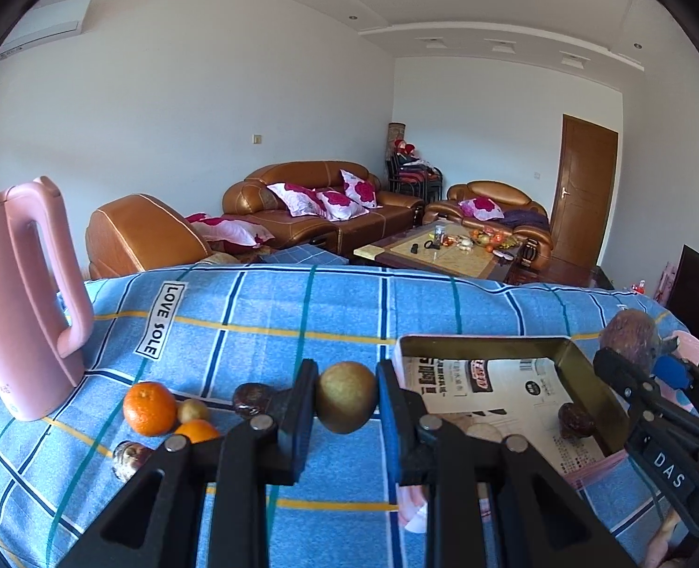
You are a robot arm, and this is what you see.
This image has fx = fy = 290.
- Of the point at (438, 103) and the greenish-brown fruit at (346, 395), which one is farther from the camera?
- The point at (438, 103)
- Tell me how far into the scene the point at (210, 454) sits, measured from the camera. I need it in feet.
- 0.2 ft
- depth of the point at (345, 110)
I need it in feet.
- 10.1 ft
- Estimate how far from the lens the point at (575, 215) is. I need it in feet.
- 9.9 ft
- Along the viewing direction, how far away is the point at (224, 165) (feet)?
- 7.0 ft
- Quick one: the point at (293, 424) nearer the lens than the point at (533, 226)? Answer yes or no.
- Yes
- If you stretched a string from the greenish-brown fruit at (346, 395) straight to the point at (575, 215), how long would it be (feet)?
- 14.6 ft
